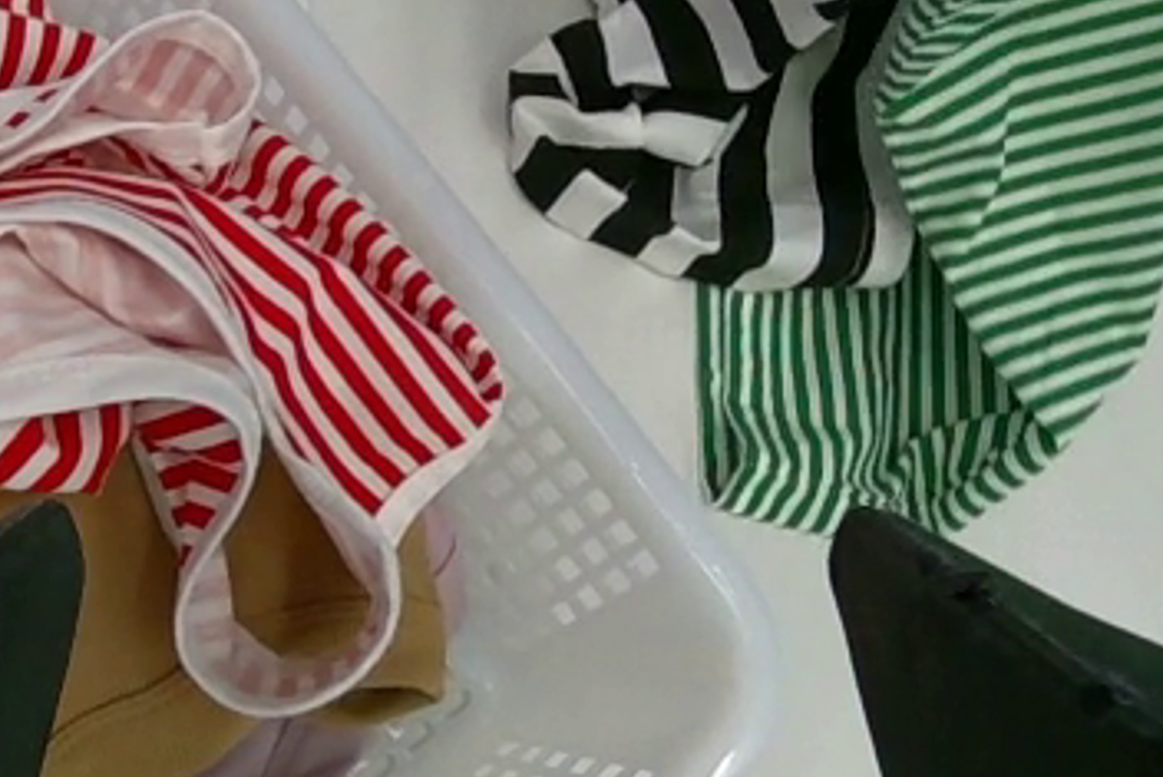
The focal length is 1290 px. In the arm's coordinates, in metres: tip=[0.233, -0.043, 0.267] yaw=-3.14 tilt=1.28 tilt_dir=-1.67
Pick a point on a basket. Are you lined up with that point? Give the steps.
Basket: pixel (712, 626)
Spot straight below the gripper: (259, 707)
Error right in the image ≈ 0.120 m
Error up in the image ≈ 0.030 m
Image right, in the arm's axes = (cos(yaw), sin(yaw)) = (cos(-3.14), sin(-3.14)) = (-1.000, -0.002)
Image up, in the arm's axes = (-sin(yaw), cos(yaw)) = (0.002, -1.000)
Move = error right · image right + error up · image up = 0.120 · (-1.000, -0.002) + 0.030 · (0.002, -1.000) = (-0.120, -0.030) m
New position = tip + move = (0.233, -0.043) + (-0.120, -0.030) = (0.113, -0.073) m
Length of the move = √((-0.120)² + (-0.030)²) = 0.124 m
Lined up (within 0.02 m)? 0.124 ≥ 0.02, so no
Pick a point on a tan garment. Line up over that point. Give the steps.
Tan garment: pixel (133, 692)
Spot straight below the gripper: (259, 707)
Error right in the image ≈ -0.025 m
Error up in the image ≈ 0.003 m
Image right, in the arm's axes = (cos(yaw), sin(yaw)) = (cos(-3.14), sin(-3.14)) = (-1.000, -0.002)
Image up, in the arm's axes = (-sin(yaw), cos(yaw)) = (0.002, -1.000)
Move = error right · image right + error up · image up = -0.025 · (-1.000, -0.002) + 0.003 · (0.002, -1.000) = (0.025, -0.003) m
New position = tip + move = (0.233, -0.043) + (0.025, -0.003) = (0.258, -0.046) m
Length of the move = √(0.025² + (-0.003)²) = 0.025 m
Lined up before the move (within 0.02 m)? 0.025 ≥ 0.02, so no
